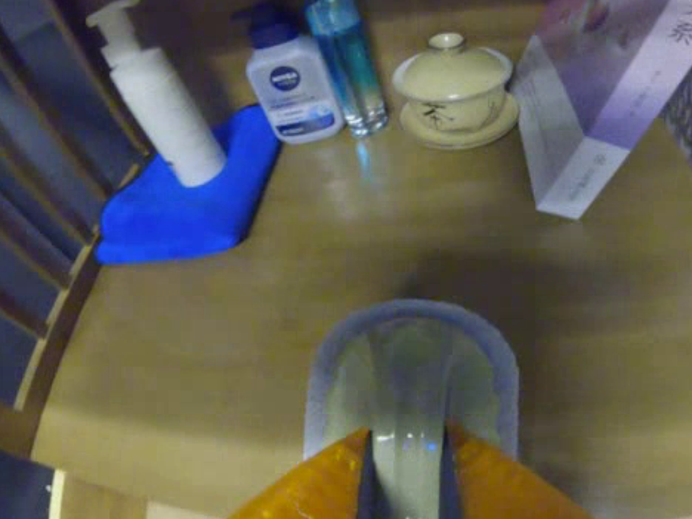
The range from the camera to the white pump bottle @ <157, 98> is 319 millimeters.
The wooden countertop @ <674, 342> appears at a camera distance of 202 millimeters.
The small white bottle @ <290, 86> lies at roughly 344 millimeters from the camera.
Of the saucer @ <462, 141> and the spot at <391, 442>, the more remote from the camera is the saucer @ <462, 141>.
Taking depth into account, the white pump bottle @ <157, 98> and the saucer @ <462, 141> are 226 millimeters apart.
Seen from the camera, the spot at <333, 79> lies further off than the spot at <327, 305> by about 58 millimeters.
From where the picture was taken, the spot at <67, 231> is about 345 millimeters away.
